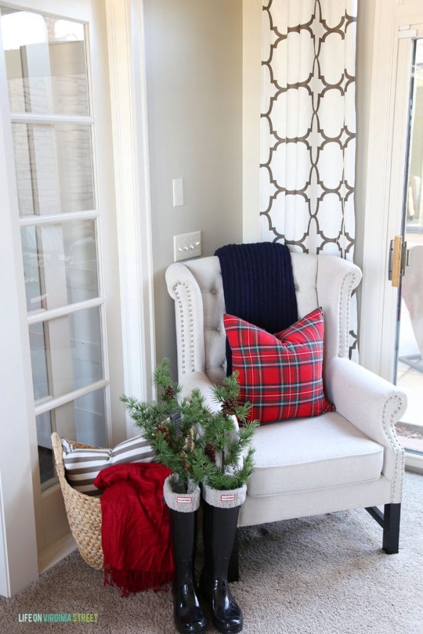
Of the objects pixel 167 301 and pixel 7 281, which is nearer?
pixel 7 281

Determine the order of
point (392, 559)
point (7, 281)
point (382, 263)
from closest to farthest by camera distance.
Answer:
1. point (7, 281)
2. point (392, 559)
3. point (382, 263)

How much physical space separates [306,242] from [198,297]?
69 cm

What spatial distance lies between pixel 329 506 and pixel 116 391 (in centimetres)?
94

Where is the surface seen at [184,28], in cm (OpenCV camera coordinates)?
(-11, -116, 255)

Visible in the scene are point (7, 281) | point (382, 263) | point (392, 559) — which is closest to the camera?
point (7, 281)

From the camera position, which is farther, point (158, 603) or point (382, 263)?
point (382, 263)

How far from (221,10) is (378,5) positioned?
0.66 metres

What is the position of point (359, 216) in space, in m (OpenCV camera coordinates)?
(0.66, -0.45, 2.84)

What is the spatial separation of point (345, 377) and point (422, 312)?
0.57 meters

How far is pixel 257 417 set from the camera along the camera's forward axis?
2.35 metres

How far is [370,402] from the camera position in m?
2.26

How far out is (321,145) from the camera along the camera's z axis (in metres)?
2.79

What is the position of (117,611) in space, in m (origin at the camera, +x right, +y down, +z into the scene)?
(-0.30, 0.94, 2.03)

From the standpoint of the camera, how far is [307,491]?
2160 mm

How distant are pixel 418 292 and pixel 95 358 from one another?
4.63 feet

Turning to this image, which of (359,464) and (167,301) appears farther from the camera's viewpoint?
(167,301)

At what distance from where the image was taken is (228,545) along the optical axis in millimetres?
1974

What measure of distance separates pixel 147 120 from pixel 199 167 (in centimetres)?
40

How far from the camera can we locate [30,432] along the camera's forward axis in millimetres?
2121

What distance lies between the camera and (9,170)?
1922mm

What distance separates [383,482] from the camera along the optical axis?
2.24 metres

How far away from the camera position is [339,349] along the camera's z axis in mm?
2625
